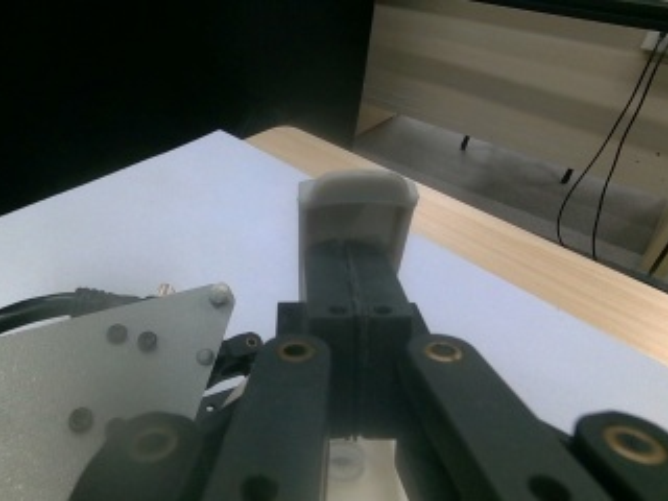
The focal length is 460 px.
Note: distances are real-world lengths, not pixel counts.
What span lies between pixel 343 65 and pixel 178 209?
0.896m

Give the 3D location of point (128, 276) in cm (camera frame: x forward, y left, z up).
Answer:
(33.4, 15.7, -2.0)

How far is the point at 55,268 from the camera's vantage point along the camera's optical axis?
33.6 cm

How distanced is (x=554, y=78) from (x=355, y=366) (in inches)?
54.37

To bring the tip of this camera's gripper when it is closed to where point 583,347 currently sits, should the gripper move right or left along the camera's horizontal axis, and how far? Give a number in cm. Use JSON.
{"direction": "right", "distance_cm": 16.1}

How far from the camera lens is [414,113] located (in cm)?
152.9

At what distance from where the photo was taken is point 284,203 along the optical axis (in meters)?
0.417

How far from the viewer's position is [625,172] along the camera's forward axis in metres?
1.271

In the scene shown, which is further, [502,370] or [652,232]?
[652,232]

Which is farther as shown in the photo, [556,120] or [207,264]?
[556,120]

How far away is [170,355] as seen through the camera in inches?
3.92

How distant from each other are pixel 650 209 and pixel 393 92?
3.138 feet

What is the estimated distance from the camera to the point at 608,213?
5.205 ft

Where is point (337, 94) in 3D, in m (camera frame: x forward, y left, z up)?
(1.198, -0.006, 0.410)

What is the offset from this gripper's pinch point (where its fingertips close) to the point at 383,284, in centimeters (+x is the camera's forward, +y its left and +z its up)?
(-1.8, -1.0, -0.1)

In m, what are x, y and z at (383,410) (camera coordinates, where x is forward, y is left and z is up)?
(0.085, -0.009, -0.030)

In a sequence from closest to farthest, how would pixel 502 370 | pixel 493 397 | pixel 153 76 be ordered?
pixel 493 397, pixel 502 370, pixel 153 76

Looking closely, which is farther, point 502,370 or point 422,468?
point 502,370

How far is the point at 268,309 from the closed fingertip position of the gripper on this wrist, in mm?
212

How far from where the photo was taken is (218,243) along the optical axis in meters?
0.369

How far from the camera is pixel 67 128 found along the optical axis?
652 mm

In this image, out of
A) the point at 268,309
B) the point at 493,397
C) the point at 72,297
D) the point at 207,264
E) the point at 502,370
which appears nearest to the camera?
the point at 493,397

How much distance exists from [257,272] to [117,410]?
259mm

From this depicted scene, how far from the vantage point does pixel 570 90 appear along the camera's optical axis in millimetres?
1239

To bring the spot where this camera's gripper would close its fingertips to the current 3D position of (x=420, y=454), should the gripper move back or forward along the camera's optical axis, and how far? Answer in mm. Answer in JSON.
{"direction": "back", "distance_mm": 44}

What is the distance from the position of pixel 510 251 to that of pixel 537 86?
1053 millimetres

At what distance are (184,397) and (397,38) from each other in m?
1.515
